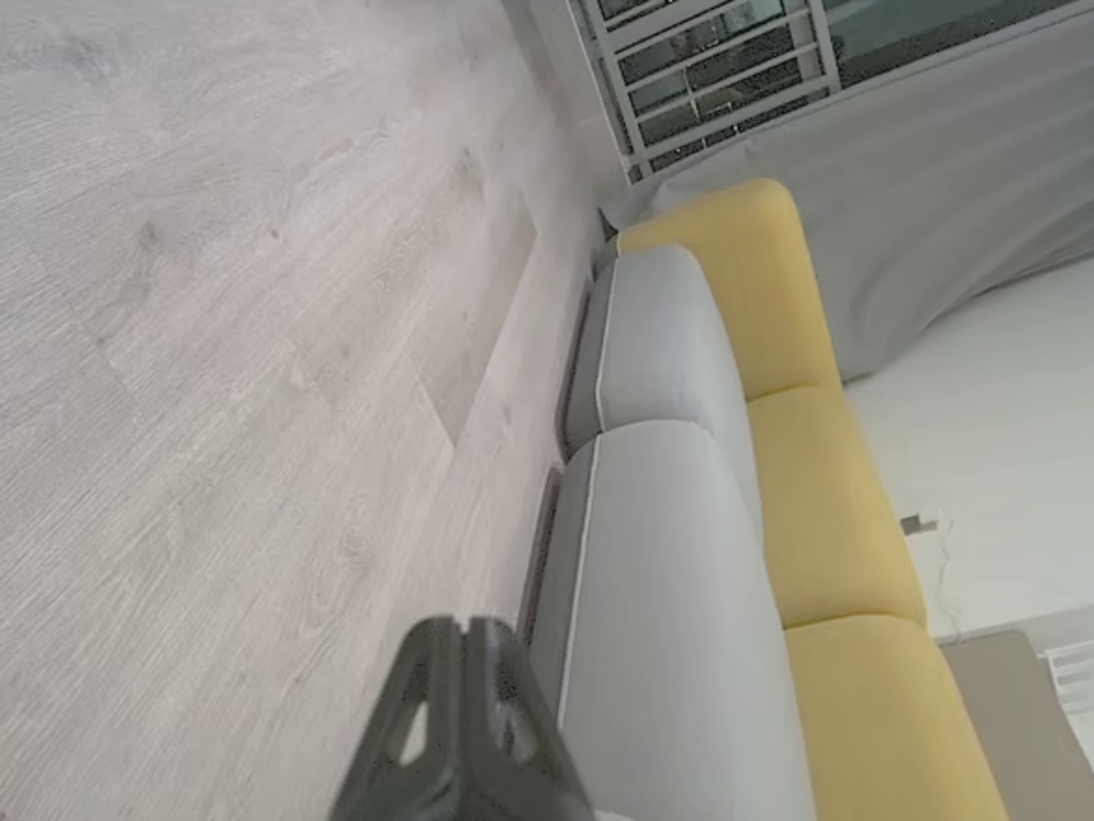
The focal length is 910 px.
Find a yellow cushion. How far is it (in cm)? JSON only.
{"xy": [736, 224], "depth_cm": 282.4}
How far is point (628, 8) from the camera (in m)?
3.492
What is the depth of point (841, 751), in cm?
173.2
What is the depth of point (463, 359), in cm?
159.8
